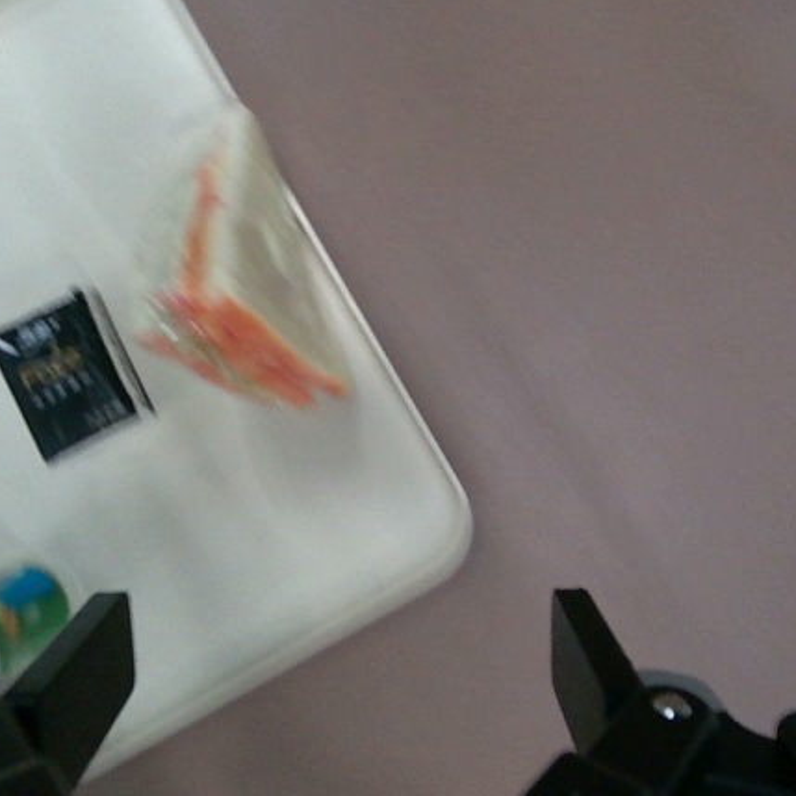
Operator: What's the forward offset of the small black packet near column 65, row 383 from the fingertips along the tool axis, in cm?
Robot: About 19.4 centimeters along the axis.
Operator: In the image from the wrist camera, what shift lines the gripper up on the small black packet near column 65, row 383, in cm?
Robot: About 15.1 centimeters left and 1.3 centimeters up.
